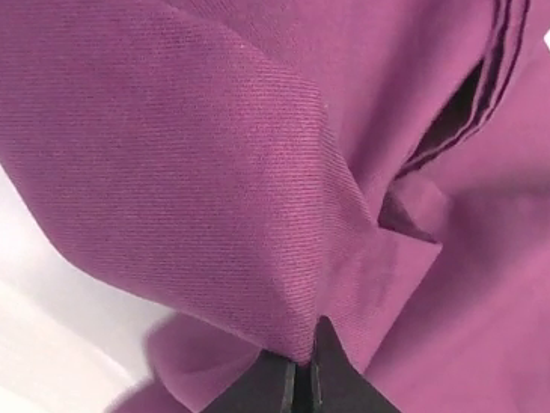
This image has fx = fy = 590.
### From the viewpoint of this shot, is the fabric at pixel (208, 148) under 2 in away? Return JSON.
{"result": false}

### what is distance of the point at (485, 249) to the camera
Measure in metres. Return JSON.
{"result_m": 0.284}

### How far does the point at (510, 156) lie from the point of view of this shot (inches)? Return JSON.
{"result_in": 12.3}

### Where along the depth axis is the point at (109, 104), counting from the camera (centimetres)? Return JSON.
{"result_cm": 11.8}

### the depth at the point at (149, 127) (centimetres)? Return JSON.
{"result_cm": 11.6}

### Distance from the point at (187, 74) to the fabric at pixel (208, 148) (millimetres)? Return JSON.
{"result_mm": 14}

